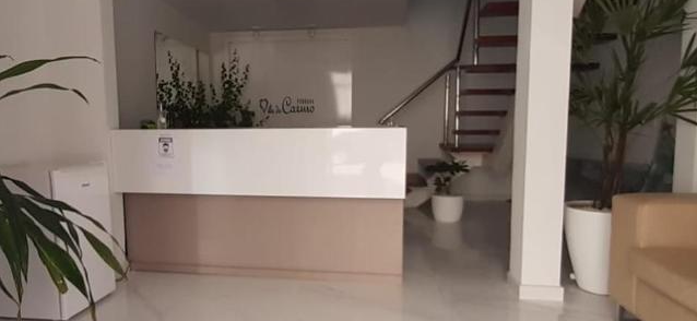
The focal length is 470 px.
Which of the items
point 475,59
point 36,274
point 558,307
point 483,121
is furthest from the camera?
point 483,121

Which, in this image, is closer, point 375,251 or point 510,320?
point 510,320

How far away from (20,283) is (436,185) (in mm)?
4323

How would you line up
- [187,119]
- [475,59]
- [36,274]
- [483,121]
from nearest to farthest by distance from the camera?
[36,274], [187,119], [475,59], [483,121]

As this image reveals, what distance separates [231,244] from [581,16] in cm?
245

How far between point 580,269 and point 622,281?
571 millimetres

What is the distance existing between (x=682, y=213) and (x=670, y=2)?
1103 mm

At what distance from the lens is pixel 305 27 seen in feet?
19.9

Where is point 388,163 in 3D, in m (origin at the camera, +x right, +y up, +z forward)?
(0.21, -0.02, 2.71)

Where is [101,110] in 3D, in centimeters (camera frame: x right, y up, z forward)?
(-151, 30, 275)

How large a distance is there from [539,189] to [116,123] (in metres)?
2.50

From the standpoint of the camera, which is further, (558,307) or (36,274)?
(558,307)

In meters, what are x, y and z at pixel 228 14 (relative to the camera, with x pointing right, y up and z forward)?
(-1.30, 1.57, 5.05)

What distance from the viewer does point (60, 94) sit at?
2.71 meters

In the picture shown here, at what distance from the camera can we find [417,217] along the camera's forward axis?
4.95 meters

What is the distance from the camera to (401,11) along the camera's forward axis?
5397mm

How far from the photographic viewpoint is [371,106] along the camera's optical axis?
253 inches

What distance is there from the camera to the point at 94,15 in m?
2.70

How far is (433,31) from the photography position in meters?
6.30

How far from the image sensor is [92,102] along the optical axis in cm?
275

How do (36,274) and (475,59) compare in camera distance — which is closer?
(36,274)

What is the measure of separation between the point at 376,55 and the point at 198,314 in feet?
15.4

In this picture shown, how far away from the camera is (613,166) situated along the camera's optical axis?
2831 millimetres
